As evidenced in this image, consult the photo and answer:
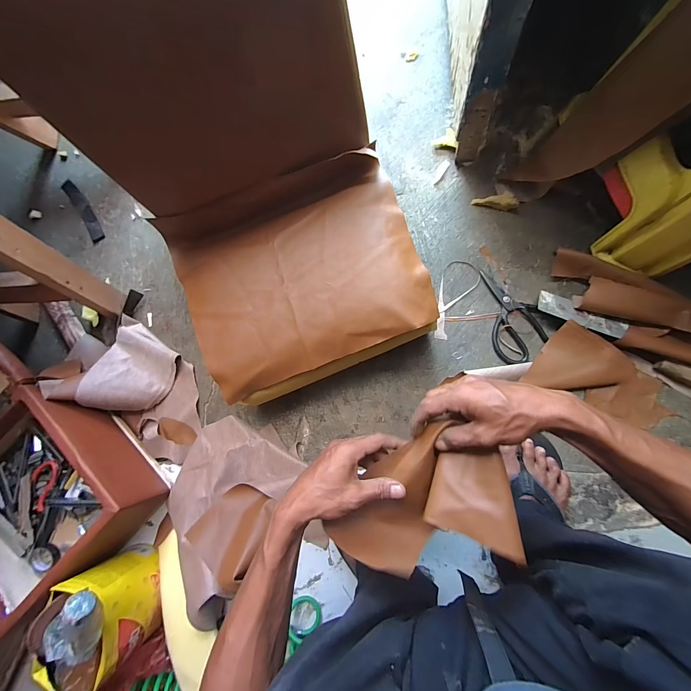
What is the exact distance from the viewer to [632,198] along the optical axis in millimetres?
482

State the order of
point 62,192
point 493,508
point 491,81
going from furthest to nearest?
point 62,192 > point 491,81 > point 493,508

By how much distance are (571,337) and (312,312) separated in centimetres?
43.5

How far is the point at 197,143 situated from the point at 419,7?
0.600 metres

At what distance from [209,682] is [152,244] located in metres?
0.722

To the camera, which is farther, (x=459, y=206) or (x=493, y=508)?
(x=459, y=206)

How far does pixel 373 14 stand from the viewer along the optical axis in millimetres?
695

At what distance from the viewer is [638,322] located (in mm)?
554

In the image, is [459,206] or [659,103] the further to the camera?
[459,206]

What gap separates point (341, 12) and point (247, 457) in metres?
0.656

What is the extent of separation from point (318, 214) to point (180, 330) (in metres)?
0.379

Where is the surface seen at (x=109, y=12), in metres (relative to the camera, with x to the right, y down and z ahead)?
(-0.239, -0.337, 0.332)

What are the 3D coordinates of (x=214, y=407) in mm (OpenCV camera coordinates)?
(-264, 125, 661)

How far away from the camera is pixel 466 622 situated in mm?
403

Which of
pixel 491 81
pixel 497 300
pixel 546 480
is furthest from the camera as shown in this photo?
pixel 497 300

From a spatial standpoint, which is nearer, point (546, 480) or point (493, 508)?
point (493, 508)

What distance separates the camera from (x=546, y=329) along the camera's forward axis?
0.590 m

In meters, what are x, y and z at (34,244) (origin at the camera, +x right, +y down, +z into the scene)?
(-0.490, -0.159, 0.519)

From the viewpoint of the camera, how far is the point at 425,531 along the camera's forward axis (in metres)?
0.404

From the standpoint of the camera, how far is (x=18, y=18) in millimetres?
301

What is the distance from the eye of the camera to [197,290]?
53.6 cm

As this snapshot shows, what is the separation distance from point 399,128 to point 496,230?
28.8cm

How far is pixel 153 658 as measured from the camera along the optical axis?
55.1 centimetres
